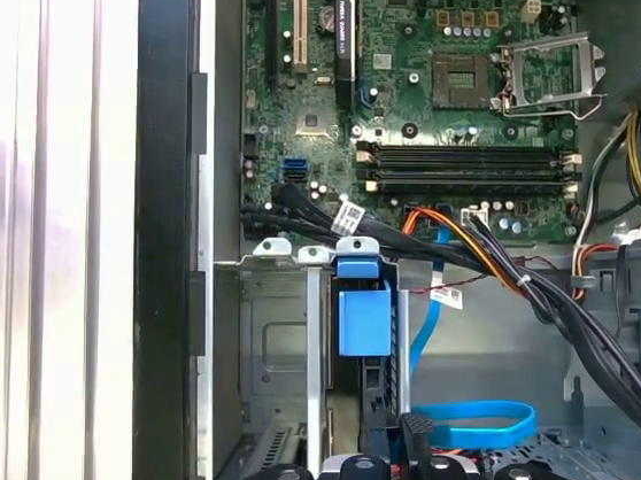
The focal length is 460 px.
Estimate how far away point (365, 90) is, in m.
0.331
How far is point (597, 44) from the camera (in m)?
0.321
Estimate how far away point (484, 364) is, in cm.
34.6
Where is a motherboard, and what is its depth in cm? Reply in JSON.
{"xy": [384, 106], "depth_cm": 33.2}
